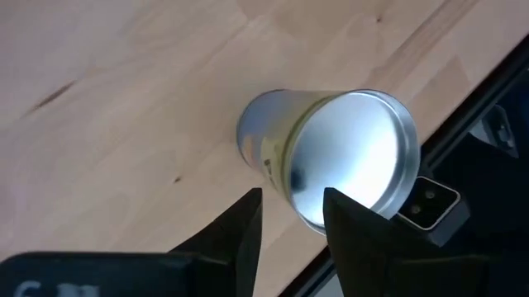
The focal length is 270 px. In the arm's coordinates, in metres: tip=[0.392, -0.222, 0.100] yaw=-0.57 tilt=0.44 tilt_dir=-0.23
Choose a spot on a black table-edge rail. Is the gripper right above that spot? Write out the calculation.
Black table-edge rail: pixel (509, 71)
Going straight down, the gripper lands at: (221, 147)
Error right in the image ≈ 0.309 m
Error up in the image ≈ 0.066 m
Image right, in the arm's axes = (cos(yaw), sin(yaw)) = (cos(-0.57), sin(-0.57)) = (0.842, -0.540)
Image up, in the arm's axes = (-sin(yaw), cos(yaw)) = (0.540, 0.842)
Move = error right × image right + error up × image up = 0.309 × (0.842, -0.540) + 0.066 × (0.540, 0.842) = (0.296, -0.111) m
Target = tip + move = (0.392, -0.222) + (0.296, -0.111) = (0.688, -0.333) m
Length of the move = √(0.296² + (-0.111)²) = 0.316 m
Lined up (within 0.02 m)? 0.316 ≥ 0.02, so no
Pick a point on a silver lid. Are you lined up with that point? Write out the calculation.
Silver lid: pixel (355, 156)
Going straight down, the gripper lands at: (221, 147)
Error right in the image ≈ 0.046 m
Error up in the image ≈ 0.010 m, after correcting for the viewing angle (in raw pixels, the point is below the landing spot)
Image right, in the arm's axes = (cos(yaw), sin(yaw)) = (cos(-0.57), sin(-0.57)) = (0.842, -0.540)
Image up, in the arm's axes = (-sin(yaw), cos(yaw)) = (0.540, 0.842)
Move = error right × image right + error up × image up = 0.046 × (0.842, -0.540) + 0.010 × (0.540, 0.842) = (0.044, -0.016) m
Target = tip + move = (0.392, -0.222) + (0.044, -0.016) = (0.436, -0.238) m
Length of the move = √(0.044² + (-0.016)²) = 0.047 m
Lined up (within 0.02 m)? 0.047 ≥ 0.02, so no
